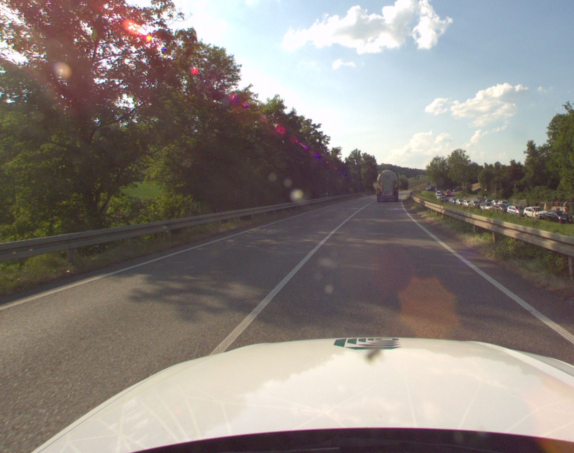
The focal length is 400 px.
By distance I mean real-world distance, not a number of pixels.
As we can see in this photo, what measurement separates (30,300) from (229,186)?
19835mm

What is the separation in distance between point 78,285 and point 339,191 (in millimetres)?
61557

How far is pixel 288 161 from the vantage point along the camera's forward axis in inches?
1600

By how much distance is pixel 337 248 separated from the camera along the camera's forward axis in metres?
10.7

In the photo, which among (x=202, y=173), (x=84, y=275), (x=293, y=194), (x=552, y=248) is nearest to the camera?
(x=552, y=248)

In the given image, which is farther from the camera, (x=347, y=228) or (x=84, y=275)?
(x=347, y=228)

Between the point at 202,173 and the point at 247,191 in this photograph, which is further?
the point at 247,191

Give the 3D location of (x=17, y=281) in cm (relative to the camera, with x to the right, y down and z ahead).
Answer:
(-434, 86, 767)

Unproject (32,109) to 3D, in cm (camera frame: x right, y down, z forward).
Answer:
(-905, -427, 1610)

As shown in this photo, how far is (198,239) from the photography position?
13713 mm

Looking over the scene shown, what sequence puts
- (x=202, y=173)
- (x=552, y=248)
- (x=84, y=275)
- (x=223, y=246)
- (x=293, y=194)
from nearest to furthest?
(x=552, y=248) < (x=84, y=275) < (x=223, y=246) < (x=202, y=173) < (x=293, y=194)

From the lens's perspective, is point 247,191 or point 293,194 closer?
point 247,191

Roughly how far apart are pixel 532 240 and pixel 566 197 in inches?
2750

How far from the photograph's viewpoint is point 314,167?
44.1m

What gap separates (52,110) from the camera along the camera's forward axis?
56.3ft

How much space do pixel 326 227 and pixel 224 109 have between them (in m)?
11.3

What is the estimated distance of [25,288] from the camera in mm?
7508

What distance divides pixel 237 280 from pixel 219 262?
2.12 meters

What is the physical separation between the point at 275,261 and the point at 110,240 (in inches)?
163

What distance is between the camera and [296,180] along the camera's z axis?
143 feet

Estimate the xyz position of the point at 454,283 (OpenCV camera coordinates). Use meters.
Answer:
(2.78, 0.94, 6.29)

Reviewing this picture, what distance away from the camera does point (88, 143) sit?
63.2ft

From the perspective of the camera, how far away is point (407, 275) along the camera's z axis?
7.01 meters
